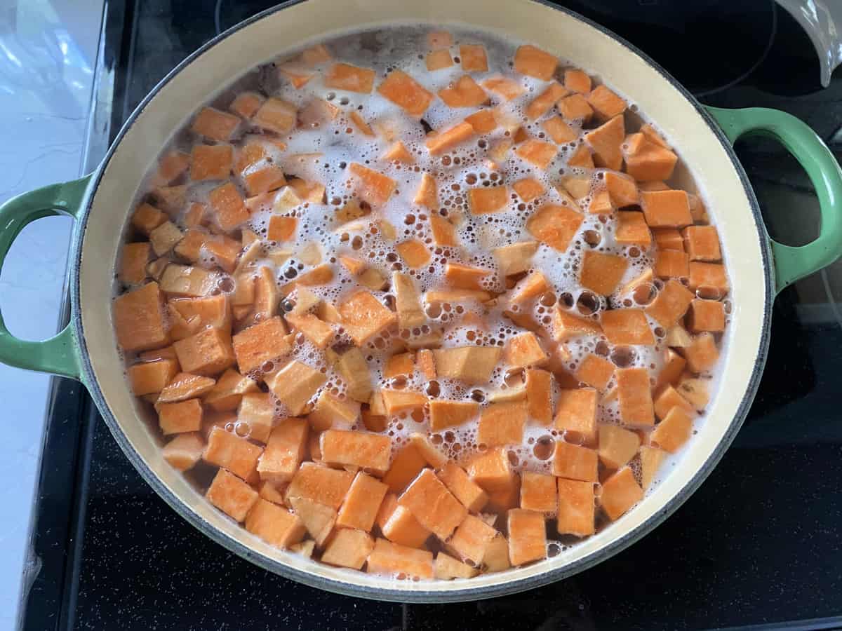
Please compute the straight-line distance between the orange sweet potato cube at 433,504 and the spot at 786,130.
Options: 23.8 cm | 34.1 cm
23.8 cm
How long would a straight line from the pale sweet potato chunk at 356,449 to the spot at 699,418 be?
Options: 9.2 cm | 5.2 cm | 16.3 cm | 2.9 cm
16.3 cm
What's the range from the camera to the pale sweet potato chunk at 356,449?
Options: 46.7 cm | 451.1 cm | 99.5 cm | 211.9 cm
46.7 cm
